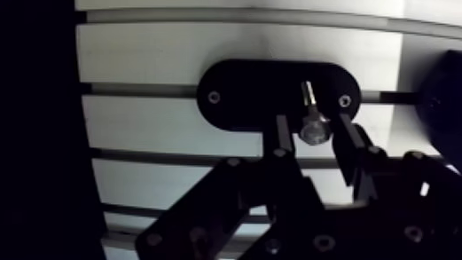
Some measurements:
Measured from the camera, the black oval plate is 20.7 centimetres away.
